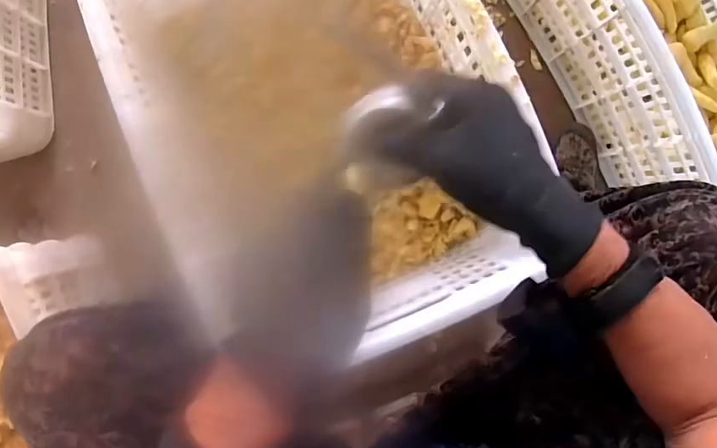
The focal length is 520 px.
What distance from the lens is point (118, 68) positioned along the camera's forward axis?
44.9 centimetres

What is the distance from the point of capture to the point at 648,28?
0.463m

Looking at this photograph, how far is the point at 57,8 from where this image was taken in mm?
697

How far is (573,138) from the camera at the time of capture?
27.15 inches

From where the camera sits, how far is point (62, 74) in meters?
0.703

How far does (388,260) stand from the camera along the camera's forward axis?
360mm

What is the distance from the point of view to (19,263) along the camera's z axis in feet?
1.660

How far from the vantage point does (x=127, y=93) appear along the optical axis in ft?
1.468
